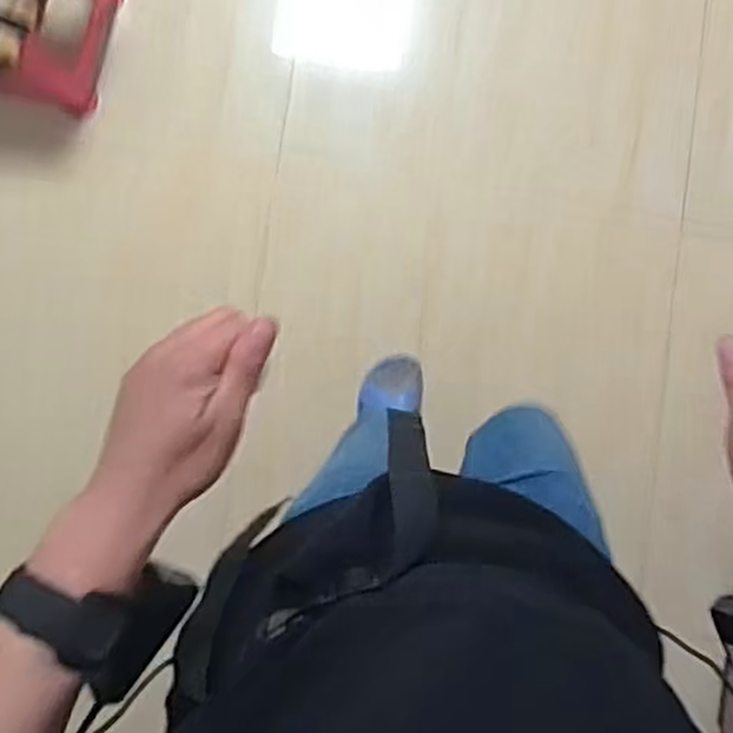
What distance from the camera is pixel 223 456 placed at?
474 millimetres

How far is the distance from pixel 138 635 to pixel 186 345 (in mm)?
164

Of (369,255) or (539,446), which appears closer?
(539,446)

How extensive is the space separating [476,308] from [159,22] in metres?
0.786

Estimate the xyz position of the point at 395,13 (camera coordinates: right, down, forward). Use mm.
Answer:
(58, -679, 1419)

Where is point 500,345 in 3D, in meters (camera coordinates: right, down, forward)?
(0.263, -0.046, 1.461)

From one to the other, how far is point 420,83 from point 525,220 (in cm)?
32.7

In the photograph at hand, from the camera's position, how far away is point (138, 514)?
0.461 m

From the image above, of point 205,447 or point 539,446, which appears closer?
point 205,447

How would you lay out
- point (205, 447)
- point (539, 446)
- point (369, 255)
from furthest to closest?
point (369, 255), point (539, 446), point (205, 447)

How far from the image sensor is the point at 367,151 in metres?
1.426

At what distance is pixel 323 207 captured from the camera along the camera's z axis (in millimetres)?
1445

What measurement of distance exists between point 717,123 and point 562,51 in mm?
374

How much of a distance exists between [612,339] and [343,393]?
1.701 feet

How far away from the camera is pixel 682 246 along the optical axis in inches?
57.69

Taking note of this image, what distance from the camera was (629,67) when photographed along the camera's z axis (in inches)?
54.41

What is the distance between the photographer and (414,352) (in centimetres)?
147.8

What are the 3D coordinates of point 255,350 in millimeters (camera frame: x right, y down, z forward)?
(-58, -13, 472)

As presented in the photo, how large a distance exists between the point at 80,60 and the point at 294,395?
0.696 meters

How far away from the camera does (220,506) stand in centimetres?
146.0

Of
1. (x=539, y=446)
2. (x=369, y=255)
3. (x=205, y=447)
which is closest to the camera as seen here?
(x=205, y=447)

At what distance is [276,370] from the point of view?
1483mm
